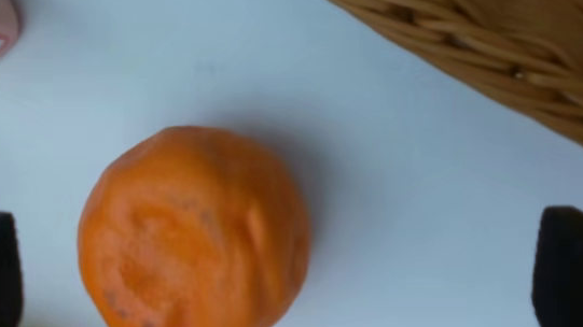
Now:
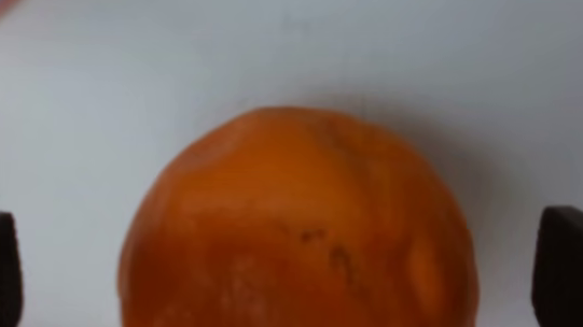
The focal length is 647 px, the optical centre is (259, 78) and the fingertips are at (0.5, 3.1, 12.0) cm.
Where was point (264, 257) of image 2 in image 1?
[162, 218]
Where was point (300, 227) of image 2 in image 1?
[182, 200]
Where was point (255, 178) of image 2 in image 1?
[158, 171]
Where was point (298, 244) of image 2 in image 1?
[181, 210]
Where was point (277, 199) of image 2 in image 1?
[170, 184]
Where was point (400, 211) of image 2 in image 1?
[243, 189]
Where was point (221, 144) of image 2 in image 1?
[140, 151]
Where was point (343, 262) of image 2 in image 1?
[207, 220]
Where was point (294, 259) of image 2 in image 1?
[179, 219]
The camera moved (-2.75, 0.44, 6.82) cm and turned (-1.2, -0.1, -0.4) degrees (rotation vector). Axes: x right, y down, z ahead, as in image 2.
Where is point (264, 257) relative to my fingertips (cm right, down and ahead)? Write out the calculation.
Same point in image 1: (162, 218)
Lens distortion: small
Corrected for the turn = (162, 218) rotated by (1.2, 0.1, 0.4) degrees = (163, 203)
Disparity in x = 163 - 264 = -101 px
Pixels from centre = 163 - 259 = -96 px
Depth = (focal length * move right - pixels from centre * move ahead) / disparity = (647 * (-2.75) - (-96) * 6.82) / (-101) = (-1779.25 - (-654.72)) / (-101) = -1124.53 / (-101) = 11.1 cm
Right of the camera = (x - centre x) * depth / focal length = (264 - 259) * 11.1 / 647 = 0.1 cm
Down from the camera = (y - centre y) * depth / focal length = (257 - 78) * 11.1 / 647 = 3.1 cm
From the fingertips = (right, down, depth) - fingertips = (0.1, 3.1, 11.1) - (0.5, 3.1, 12.0) = (-0.4, 0.0, -0.9) cm
Would closing now pinch that exact spot? yes
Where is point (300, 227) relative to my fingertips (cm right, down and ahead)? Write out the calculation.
Same point in image 1: (182, 200)
Lens distortion: small
Corrected for the turn = (182, 200) rotated by (1.2, 0.1, 0.4) degrees = (183, 185)
Disparity in x = 183 - 300 = -117 px
Pixels from centre = 183 - 259 = -76 px
Depth = (focal length * move right - pixels from centre * move ahead) / disparity = (647 * (-2.75) - (-76) * 6.82) / (-117) = (-1779.25 - (-518.32)) / (-117) = -1260.93 / (-117) = 10.8 cm
Right of the camera = (x - centre x) * depth / focal length = (300 - 259) * 10.8 / 647 = 0.7 cm
Down from the camera = (y - centre y) * depth / focal length = (227 - 78) * 10.8 / 647 = 2.5 cm
From the fingertips = (right, down, depth) - fingertips = (0.7, 2.5, 10.8) - (0.5, 3.1, 12.0) = (0.2, -0.6, -1.2) cm
Would closing now pinch that exact spot? yes
